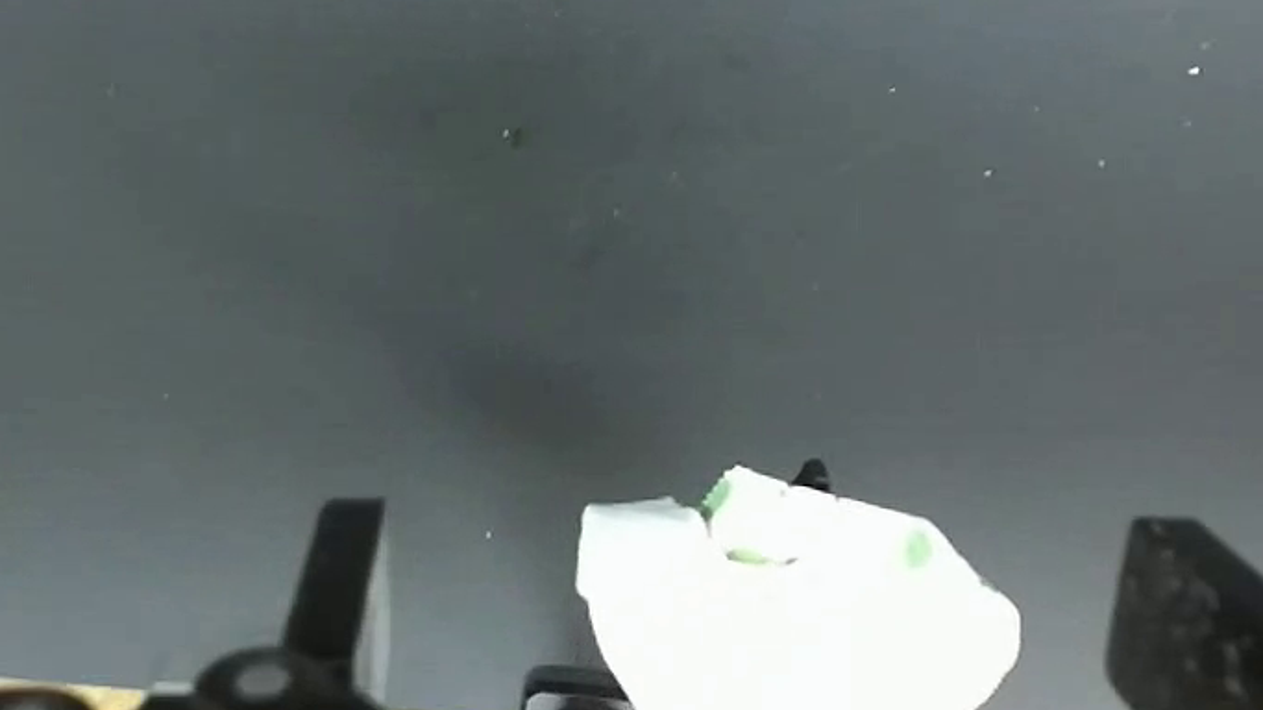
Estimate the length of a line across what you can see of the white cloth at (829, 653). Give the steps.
True size: about 11.9 cm
Edges: (635, 704), (1014, 606)
Size in pixels = sqrt((1014 - 635)^2 + (704 - 606)^2) = 391 px
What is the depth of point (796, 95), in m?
0.542
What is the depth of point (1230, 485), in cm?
64.5
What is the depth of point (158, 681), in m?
0.733
